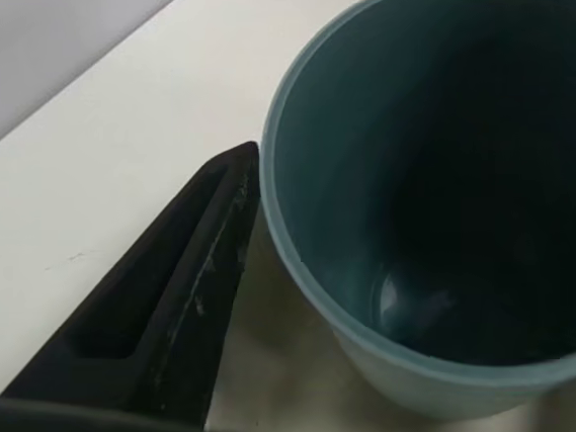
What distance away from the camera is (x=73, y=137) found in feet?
0.843

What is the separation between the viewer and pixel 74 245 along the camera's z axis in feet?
0.786

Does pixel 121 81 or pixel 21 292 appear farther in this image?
pixel 121 81

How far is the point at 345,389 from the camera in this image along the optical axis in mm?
196

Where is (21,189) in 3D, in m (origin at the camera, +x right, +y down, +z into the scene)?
(-0.091, -0.010, 0.252)

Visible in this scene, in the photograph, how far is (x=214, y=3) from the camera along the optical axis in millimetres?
270

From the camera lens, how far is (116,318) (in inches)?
3.34

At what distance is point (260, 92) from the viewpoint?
250 mm

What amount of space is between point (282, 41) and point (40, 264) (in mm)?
116

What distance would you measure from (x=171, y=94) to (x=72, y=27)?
0.040 m

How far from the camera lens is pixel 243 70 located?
0.255 meters

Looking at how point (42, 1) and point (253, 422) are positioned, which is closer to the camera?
point (253, 422)

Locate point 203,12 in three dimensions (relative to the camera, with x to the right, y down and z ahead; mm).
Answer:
(-33, -82, 269)

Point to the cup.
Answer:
(481,182)

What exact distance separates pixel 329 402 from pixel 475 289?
0.056 m

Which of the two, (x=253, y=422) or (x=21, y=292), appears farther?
(x=21, y=292)

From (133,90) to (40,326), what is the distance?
3.53 inches

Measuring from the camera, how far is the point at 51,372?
0.078 meters
